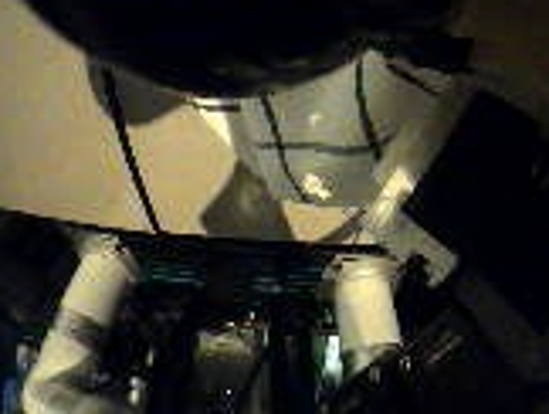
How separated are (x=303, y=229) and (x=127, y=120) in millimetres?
200

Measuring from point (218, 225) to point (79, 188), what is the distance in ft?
0.59

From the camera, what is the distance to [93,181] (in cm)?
26.2

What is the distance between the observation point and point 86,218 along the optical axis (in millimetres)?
301

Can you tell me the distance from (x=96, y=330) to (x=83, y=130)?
308 millimetres

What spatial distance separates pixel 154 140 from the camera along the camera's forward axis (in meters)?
0.22

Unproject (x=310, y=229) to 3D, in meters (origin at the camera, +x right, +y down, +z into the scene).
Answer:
(0.037, 0.024, 0.270)

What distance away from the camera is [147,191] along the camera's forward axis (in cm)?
26.0

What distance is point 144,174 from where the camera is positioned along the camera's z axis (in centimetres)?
24.6

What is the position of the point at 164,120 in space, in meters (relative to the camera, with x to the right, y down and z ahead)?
(-0.095, -0.072, 0.205)

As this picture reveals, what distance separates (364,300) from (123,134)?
0.39m

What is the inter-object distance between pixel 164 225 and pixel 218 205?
0.08 m

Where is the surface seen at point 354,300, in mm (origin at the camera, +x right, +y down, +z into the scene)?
(123, 151, 385)

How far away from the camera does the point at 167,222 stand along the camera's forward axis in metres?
0.29

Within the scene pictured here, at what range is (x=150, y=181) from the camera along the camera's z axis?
25.2 centimetres

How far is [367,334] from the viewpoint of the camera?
1.120 feet

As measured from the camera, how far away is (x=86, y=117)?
20.8 centimetres
